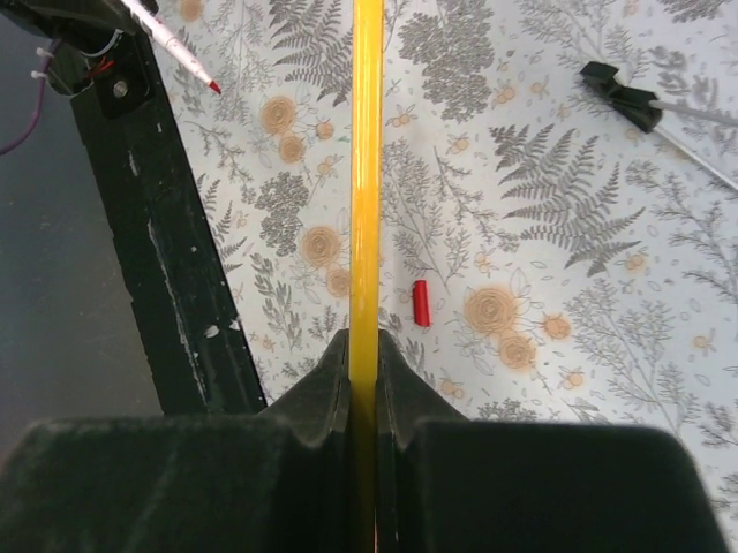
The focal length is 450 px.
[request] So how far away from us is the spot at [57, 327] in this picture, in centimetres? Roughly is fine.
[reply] Approximately 53 centimetres.
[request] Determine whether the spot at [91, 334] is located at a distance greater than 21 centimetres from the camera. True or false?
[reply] True.
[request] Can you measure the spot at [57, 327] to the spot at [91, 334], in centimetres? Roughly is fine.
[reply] Approximately 5 centimetres.
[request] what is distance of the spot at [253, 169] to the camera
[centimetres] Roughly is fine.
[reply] Approximately 47 centimetres.
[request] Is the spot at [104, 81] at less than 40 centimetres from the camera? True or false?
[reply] False.
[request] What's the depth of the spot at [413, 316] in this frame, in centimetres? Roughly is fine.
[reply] Approximately 41 centimetres.
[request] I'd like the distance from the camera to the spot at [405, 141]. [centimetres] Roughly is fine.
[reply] Approximately 43 centimetres.
